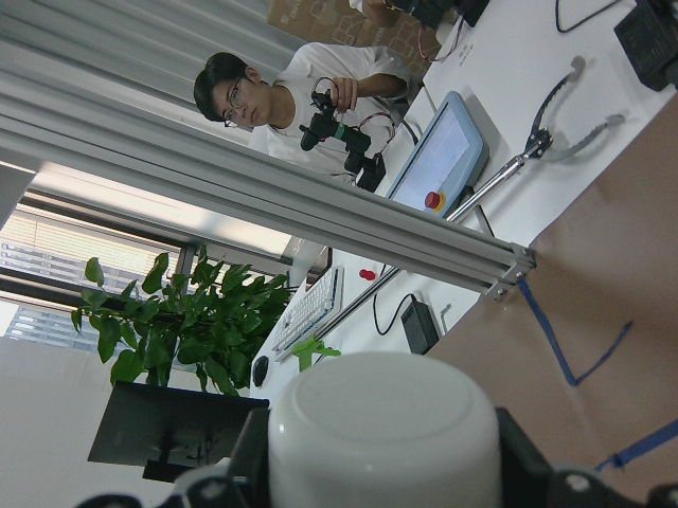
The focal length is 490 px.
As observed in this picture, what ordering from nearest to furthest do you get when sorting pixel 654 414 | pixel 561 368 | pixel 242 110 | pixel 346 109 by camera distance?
1. pixel 654 414
2. pixel 561 368
3. pixel 346 109
4. pixel 242 110

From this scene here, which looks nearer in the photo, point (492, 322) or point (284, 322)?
point (492, 322)

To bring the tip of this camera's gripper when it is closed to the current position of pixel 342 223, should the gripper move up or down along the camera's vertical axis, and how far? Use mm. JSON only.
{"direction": "up", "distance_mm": 87}

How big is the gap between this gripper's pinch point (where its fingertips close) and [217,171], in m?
0.323

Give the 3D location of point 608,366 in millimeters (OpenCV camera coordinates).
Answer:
(235, 99, 433)

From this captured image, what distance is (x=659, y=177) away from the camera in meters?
0.437

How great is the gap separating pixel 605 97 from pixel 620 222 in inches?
9.56

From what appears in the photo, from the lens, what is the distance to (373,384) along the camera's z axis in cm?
13.0

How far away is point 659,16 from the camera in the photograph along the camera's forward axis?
1.788ft

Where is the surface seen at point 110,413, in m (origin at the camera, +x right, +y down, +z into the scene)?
(-0.483, 0.334, 1.031)

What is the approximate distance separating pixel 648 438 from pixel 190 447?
1.040 m

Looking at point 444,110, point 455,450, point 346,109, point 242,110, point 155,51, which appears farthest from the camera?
point 155,51

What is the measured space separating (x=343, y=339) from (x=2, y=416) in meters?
2.068

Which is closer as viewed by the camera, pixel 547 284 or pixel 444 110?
pixel 547 284

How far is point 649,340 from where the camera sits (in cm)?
40.6

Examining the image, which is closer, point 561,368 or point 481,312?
point 561,368

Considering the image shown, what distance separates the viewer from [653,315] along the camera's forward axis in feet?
1.344

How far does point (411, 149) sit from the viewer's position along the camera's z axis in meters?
1.088

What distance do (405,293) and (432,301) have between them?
98 mm

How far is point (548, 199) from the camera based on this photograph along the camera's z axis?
2.184 feet

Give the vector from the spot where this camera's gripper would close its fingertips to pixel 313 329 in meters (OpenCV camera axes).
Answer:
(-0.087, 0.143, 1.148)

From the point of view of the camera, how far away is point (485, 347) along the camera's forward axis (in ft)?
1.912

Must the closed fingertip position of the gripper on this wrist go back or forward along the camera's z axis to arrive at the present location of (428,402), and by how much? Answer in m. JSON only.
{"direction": "back", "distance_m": 0.039}

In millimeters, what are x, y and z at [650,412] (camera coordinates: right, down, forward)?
(246, 126, 389)

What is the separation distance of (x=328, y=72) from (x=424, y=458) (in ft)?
4.962

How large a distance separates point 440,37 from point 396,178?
1.087 ft

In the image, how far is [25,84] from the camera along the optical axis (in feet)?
1.226
